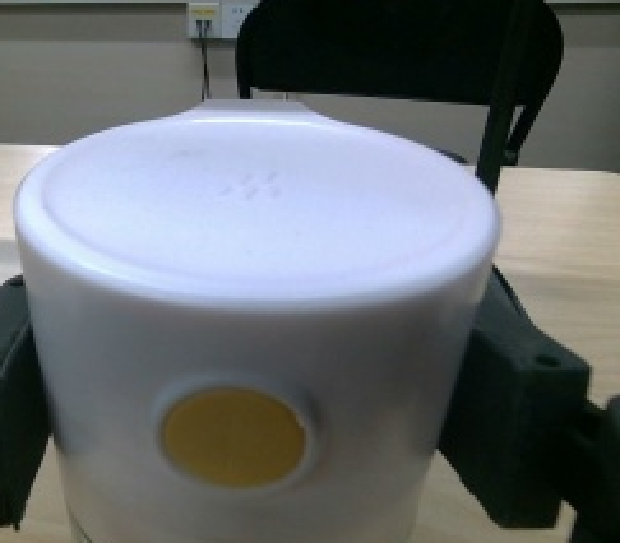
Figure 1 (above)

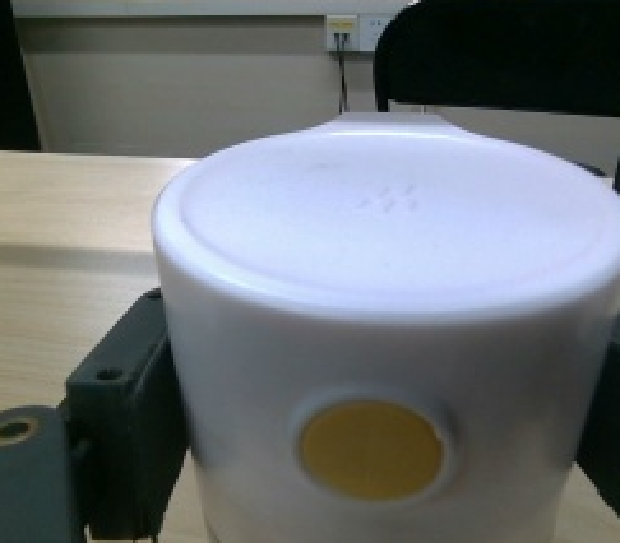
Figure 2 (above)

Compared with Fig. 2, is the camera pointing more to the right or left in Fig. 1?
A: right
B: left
A: right

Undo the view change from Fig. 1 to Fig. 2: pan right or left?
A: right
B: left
A: right

